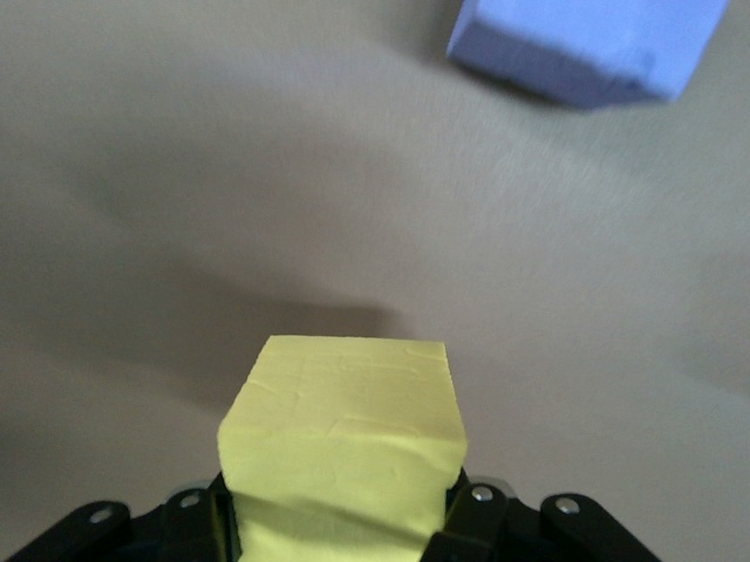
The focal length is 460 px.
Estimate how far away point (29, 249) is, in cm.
19.5
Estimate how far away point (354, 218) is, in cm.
19.0
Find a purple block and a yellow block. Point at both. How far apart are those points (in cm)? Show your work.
Purple block: at (587, 53), depth ≈ 12.1 cm
Yellow block: at (342, 438), depth ≈ 11.0 cm
Gap in the image plane ≈ 11.9 cm
Depth gap = 12.1 - 11.0 = 1.1 cm
Straight-line distance = √(gap in the image plane² + depth gap²) = √(11.9² + 1.1²) = 12.0 cm
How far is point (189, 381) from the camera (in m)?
0.21
